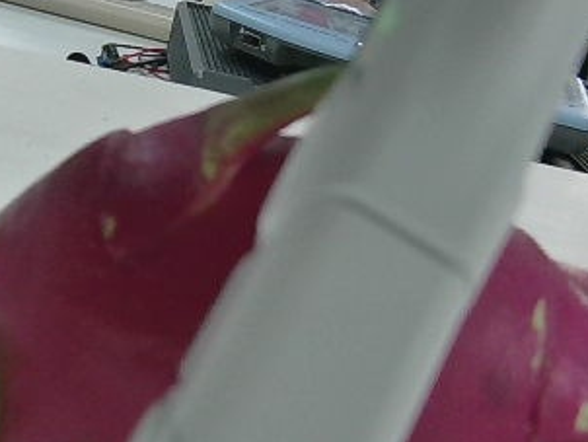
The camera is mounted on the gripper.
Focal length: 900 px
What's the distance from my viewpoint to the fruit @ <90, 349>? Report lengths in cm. 12.2 centimeters.
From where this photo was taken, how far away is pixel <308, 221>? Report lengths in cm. 6.8 centimeters.
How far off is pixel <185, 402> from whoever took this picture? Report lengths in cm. 6.8 centimeters.
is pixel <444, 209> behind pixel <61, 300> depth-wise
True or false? False.
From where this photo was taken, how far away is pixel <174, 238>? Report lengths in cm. 12.7 centimeters.
